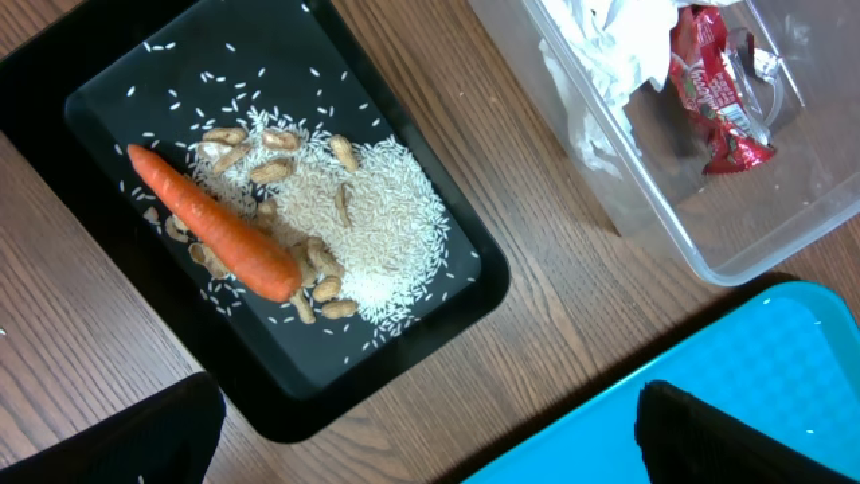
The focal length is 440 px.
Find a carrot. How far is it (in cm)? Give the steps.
Position in the image: (264, 266)
Edge pixels: (130, 157), (293, 291)
Size in pixels = sqrt((293 - 130)^2 + (291 - 157)^2) = 211 px
Actual size ≈ 13.1 cm
Distance = focal length * actual size / size in pixels = 440 * 13.1 / 211 = 27.3 cm
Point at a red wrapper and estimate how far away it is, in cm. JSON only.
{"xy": [700, 75], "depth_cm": 25.3}
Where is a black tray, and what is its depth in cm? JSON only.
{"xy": [288, 402], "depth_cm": 30.4}
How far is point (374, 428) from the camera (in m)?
0.32
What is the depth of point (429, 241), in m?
0.30
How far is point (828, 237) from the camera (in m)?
0.32
